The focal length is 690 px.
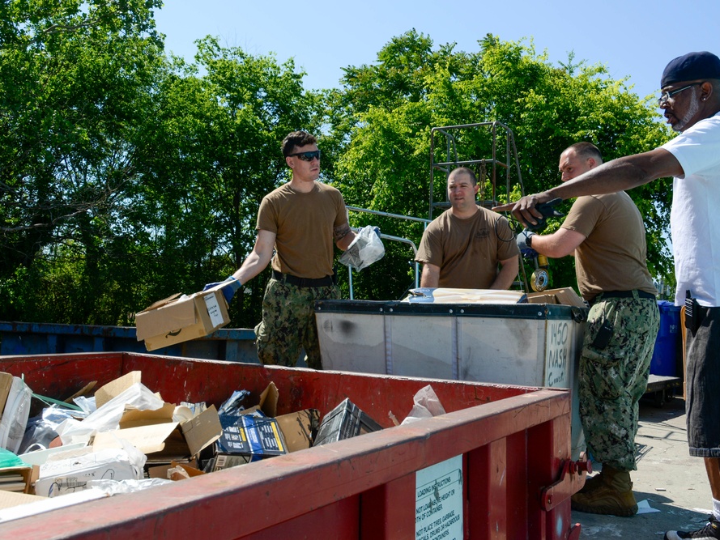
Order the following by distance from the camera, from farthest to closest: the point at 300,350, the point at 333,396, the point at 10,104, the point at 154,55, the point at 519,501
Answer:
the point at 154,55
the point at 10,104
the point at 300,350
the point at 333,396
the point at 519,501

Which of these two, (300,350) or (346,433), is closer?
(346,433)

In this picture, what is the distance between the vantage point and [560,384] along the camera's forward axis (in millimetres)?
3298

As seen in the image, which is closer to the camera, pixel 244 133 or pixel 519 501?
pixel 519 501

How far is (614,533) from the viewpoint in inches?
133

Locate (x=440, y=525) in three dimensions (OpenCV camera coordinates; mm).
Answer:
(194, 613, 1645)

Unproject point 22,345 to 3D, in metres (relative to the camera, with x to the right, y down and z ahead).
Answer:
(-3.77, 0.84, 7.75)

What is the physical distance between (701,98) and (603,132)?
681 inches

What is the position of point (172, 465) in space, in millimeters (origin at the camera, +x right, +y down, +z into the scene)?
(-569, 592, 2098)

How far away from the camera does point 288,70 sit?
70.3ft

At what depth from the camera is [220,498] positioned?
1.07 m

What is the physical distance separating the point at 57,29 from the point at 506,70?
491 inches

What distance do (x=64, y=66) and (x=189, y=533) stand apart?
51.8 feet

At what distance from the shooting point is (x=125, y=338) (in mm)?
6944

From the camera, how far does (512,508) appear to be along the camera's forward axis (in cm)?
194

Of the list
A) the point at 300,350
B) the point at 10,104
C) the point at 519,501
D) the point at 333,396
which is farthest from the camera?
the point at 10,104

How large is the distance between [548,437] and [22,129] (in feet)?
40.0

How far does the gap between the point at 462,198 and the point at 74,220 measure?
1166 cm

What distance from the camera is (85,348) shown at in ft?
23.7

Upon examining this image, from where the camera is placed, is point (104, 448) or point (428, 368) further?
point (428, 368)

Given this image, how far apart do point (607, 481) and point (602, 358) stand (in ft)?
2.36

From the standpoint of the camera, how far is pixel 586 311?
3.59 m

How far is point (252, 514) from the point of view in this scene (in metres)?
1.12
